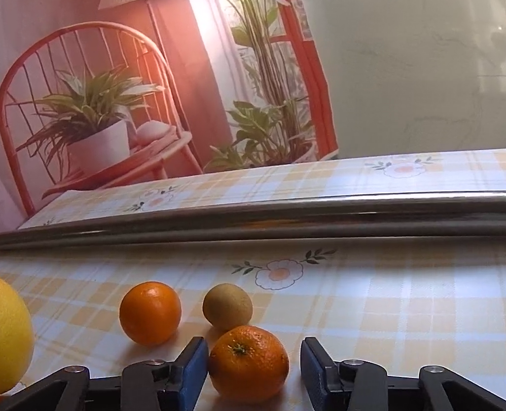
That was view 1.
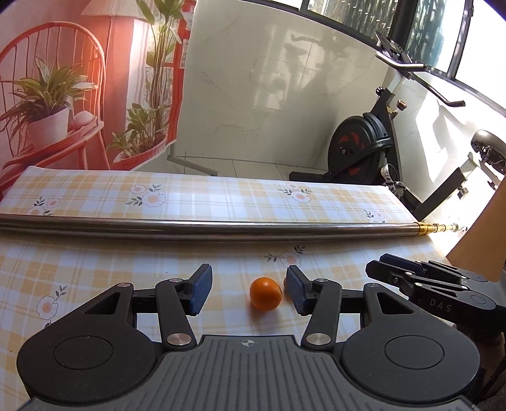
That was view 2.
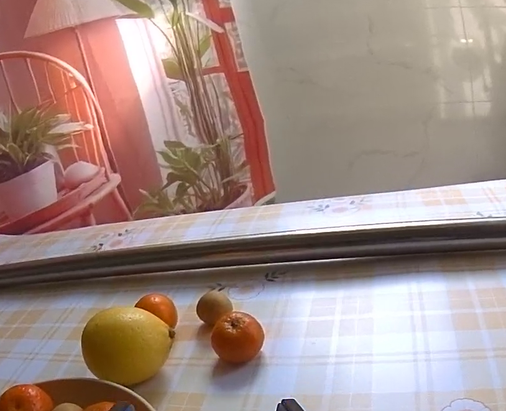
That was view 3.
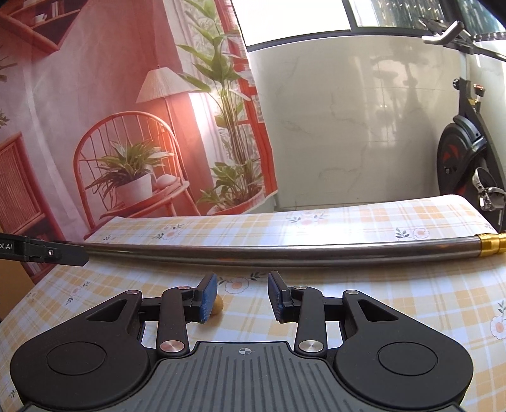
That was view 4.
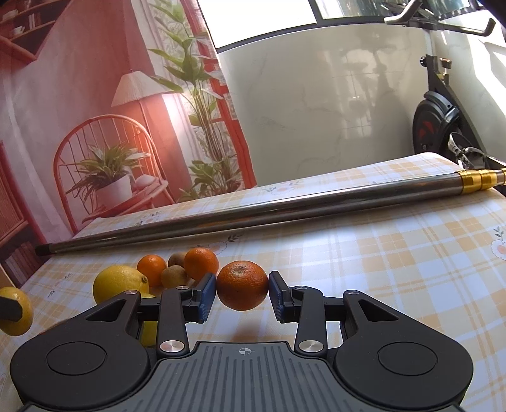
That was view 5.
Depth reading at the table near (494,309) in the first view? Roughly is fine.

Approx. 150 mm.

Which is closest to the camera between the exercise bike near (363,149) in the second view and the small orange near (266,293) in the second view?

The small orange.

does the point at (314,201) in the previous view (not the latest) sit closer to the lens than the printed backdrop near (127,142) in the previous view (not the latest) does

No.

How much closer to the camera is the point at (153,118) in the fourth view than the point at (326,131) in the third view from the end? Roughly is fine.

693 mm.

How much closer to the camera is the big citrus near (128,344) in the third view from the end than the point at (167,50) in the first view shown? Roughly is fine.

519 mm.

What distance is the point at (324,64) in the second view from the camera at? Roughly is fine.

Approx. 1164 mm.

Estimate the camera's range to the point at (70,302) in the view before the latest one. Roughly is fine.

Approx. 329 mm.

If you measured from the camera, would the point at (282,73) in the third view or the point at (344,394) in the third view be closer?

The point at (344,394) in the third view.

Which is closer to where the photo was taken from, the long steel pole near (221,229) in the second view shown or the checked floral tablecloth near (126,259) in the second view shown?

The checked floral tablecloth.

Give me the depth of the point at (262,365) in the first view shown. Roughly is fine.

Approx. 140 mm.

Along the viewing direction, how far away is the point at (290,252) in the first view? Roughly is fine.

Approx. 247 mm.

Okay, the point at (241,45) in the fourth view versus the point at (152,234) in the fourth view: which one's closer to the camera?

The point at (152,234) in the fourth view.

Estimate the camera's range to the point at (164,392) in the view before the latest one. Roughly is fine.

Approx. 41 mm.

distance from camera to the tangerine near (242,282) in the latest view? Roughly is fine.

Approx. 133 mm.

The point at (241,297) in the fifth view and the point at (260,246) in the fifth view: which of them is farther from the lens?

The point at (260,246) in the fifth view.

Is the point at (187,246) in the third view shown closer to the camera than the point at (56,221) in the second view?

No.

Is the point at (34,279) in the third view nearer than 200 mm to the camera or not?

No.

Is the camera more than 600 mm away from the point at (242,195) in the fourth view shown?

Yes.

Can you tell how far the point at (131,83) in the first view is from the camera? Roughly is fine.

Approx. 770 mm.

